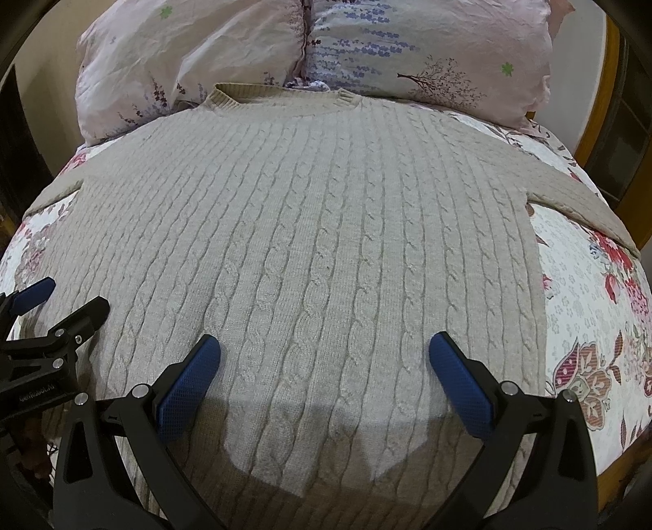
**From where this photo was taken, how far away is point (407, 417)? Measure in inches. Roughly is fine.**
3 inches.

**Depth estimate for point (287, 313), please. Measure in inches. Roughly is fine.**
4 inches.

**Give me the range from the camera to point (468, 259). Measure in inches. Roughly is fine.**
5 inches.

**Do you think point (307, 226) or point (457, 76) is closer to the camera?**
Point (307, 226).

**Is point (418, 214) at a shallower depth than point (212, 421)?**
No.

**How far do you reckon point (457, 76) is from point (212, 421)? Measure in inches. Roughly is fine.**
17 inches.

